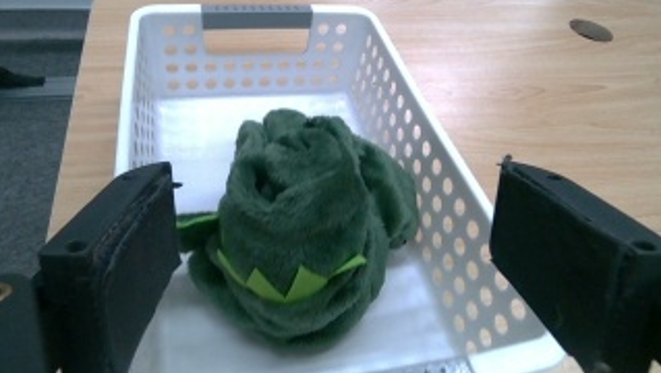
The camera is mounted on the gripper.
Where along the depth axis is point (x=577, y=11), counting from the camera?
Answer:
About 56.7 centimeters
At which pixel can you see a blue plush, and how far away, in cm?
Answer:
This image doesn't seem to have a blue plush in it.
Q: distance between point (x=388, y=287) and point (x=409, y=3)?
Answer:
About 36.6 centimeters
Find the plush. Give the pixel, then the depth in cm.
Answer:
(x=305, y=226), 17.1 centimeters
